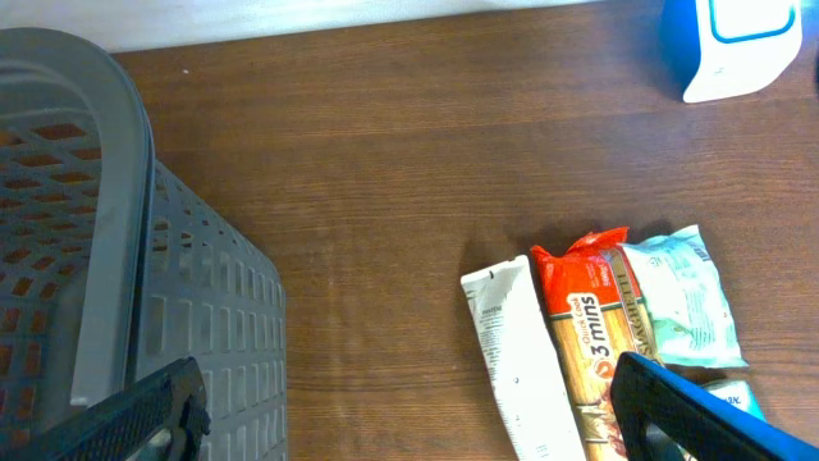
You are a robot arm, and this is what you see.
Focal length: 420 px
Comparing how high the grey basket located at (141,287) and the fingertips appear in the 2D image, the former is higher.
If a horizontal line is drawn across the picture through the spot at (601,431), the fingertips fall above it.
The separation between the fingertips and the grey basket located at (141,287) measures 4.4 in.
